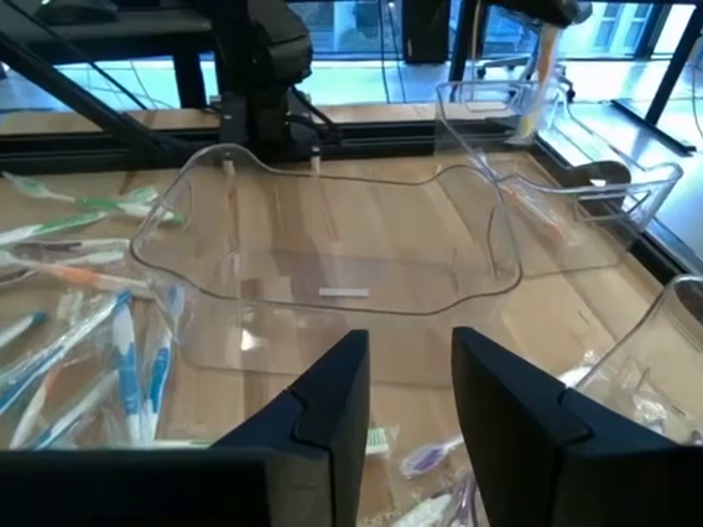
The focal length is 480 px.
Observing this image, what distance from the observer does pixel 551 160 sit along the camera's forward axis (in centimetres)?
61.0

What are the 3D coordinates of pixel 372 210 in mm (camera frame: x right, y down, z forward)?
(24, -59, 530)

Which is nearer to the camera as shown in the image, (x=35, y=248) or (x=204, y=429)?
(x=204, y=429)

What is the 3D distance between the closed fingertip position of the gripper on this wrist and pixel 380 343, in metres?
0.278

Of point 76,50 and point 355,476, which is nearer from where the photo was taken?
point 355,476

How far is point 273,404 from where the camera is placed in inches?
2.71

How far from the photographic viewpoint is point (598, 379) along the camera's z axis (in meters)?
0.358

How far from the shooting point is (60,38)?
778mm

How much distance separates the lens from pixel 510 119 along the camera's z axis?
2.257ft

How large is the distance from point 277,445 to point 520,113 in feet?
2.409

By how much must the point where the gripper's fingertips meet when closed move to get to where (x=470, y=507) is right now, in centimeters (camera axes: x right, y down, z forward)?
(5.3, 12.2, 16.1)

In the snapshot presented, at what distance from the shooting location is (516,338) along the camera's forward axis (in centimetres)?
39.1

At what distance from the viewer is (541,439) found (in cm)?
6.0

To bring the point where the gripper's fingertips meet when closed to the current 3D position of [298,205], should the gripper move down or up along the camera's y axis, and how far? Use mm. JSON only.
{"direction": "up", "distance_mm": 83}

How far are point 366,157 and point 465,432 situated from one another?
1.831ft

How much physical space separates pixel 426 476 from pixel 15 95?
10.749 ft

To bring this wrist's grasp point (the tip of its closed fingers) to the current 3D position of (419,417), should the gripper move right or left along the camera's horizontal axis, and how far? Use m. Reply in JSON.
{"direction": "right", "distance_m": 0.032}

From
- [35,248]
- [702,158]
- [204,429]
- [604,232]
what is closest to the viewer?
[204,429]

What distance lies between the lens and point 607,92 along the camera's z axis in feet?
10.686

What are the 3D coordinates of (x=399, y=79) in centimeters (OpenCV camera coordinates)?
(32.8, -125.0, 321.5)

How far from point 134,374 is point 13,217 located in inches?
10.91

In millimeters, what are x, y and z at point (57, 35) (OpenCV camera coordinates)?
(-472, -366, 781)

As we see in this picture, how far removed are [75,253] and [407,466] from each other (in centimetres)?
34.3

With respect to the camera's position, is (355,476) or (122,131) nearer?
(355,476)

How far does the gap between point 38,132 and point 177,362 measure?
0.444 metres

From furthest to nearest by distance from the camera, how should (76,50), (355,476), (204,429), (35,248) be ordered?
(76,50), (35,248), (204,429), (355,476)

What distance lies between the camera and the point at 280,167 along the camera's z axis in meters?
0.592
